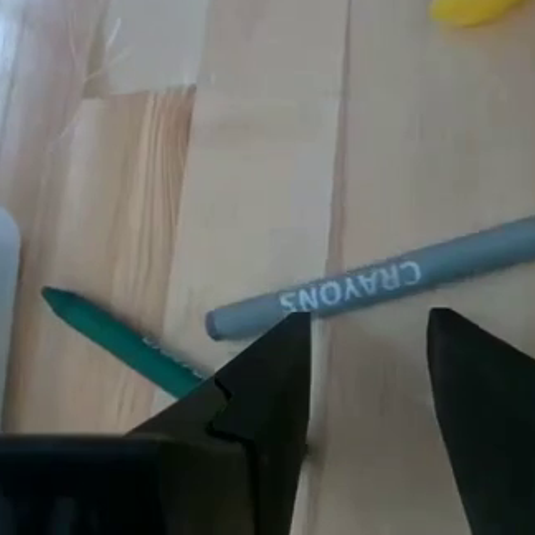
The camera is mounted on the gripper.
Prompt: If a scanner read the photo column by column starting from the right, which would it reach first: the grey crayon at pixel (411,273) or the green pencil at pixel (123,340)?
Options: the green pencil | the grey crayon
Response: the grey crayon

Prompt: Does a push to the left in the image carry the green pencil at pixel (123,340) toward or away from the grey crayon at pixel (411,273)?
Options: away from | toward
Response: away from

